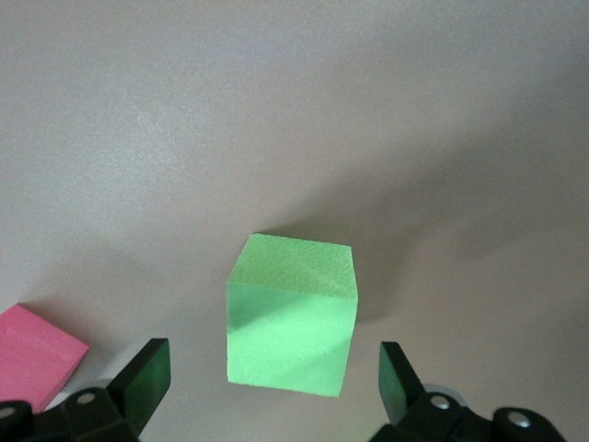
### What's the small matte green foam cube's width in metres? Format: JSON
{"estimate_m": 0.058}

### Checking: how far is the small matte green foam cube from my camera right now in metres? Format: JSON
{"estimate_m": 0.161}

